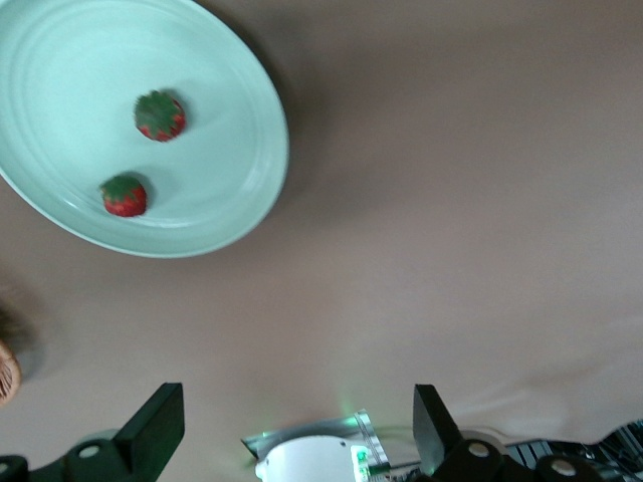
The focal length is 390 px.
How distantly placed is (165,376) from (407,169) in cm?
37.2

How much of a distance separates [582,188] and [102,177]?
0.41 m

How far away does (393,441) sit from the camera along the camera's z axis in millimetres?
651

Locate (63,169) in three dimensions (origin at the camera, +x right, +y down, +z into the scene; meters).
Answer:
(-0.192, -0.056, 0.285)

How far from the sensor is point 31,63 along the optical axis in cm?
24.1

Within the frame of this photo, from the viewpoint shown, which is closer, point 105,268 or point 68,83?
point 68,83

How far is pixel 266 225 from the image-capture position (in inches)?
13.63

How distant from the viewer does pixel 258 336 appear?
0.44 m

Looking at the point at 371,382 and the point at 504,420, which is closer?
the point at 371,382

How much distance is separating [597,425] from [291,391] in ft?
1.91

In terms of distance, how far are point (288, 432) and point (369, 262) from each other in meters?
0.35

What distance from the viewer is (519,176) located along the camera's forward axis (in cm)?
34.3

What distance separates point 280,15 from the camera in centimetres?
24.6

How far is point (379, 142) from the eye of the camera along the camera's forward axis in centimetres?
30.8

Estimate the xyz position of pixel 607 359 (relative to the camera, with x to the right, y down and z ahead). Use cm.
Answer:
(40.9, 16.6, 55.9)

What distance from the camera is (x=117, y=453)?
0.10 m

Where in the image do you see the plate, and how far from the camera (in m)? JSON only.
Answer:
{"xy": [59, 69], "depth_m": 0.247}
